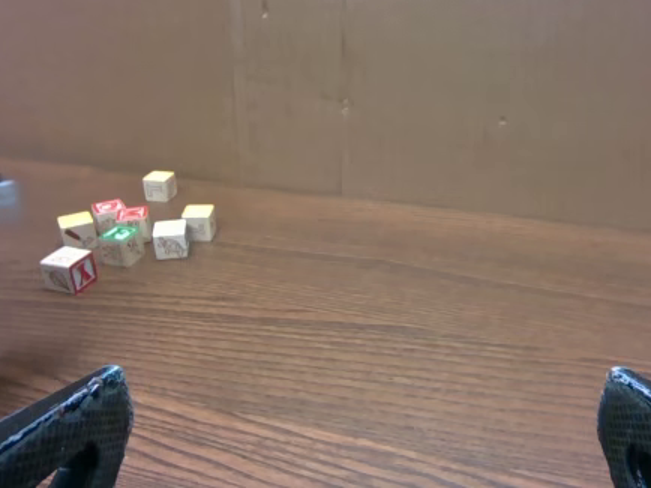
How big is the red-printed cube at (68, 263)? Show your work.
Physical size ≈ 4.1 cm
Endpoints: (68, 247), (68, 292)
Size in the image = 292 - 247 = 45 px
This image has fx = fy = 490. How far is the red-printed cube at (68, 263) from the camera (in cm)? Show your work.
Distance = focal length × physical size / size in the image = 490 × 4.1 / 45 = 44.6 cm
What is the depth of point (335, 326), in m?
0.404
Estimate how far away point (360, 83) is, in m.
0.589
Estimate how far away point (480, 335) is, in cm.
39.9
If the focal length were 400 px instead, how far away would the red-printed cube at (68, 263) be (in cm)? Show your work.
Distance = focal length × physical size / size in the image = 400 × 4.1 / 45 = 36.4 cm
